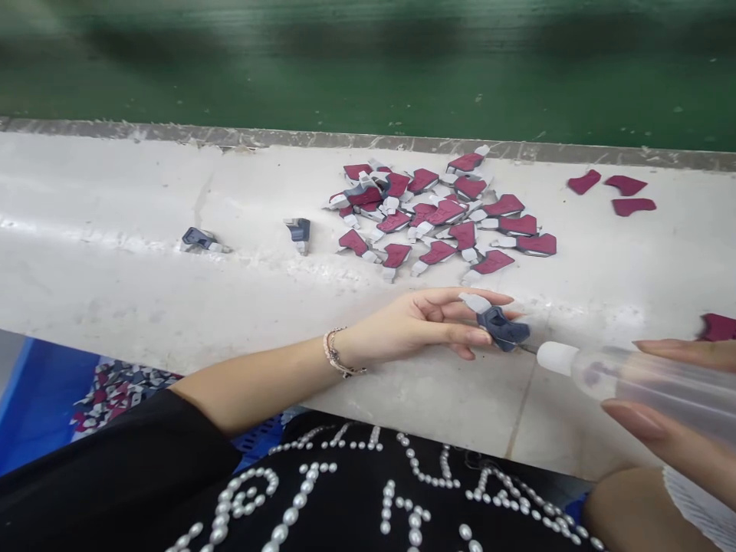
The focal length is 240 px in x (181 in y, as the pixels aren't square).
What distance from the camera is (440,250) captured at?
0.247m

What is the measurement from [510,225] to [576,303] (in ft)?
0.407

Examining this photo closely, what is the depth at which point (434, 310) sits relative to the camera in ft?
0.702

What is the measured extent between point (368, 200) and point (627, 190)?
0.887 ft

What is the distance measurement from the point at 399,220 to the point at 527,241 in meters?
0.135

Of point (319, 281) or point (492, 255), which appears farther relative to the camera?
point (319, 281)

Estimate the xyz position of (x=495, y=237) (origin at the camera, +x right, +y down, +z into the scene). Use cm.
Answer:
(13.7, -5.4, 24.7)

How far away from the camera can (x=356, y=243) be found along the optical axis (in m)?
0.270

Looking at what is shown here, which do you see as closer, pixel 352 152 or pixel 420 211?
pixel 420 211

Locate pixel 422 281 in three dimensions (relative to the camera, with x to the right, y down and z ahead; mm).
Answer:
(62, 8, 267)

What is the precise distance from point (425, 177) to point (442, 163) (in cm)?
4.2

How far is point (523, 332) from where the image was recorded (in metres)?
0.163

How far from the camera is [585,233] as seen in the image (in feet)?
0.763

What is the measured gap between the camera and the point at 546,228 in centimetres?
24.0

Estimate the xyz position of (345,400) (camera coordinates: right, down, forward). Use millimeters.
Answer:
(-23, 179, 268)

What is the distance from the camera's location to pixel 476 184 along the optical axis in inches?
9.61

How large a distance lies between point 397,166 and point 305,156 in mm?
125

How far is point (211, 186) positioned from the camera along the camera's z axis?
13.25 inches

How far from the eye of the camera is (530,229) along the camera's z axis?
0.230 meters

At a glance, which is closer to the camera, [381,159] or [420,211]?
[420,211]

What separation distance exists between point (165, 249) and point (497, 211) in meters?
0.428
